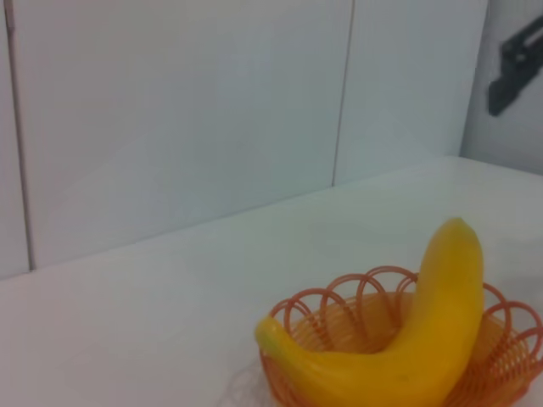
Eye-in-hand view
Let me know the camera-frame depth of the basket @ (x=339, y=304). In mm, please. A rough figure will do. 314 mm
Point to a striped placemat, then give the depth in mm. no striped placemat visible
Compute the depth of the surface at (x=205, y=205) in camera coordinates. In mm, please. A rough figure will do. 527 mm
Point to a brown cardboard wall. not in the image
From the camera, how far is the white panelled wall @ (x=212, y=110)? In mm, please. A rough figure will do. 494 mm
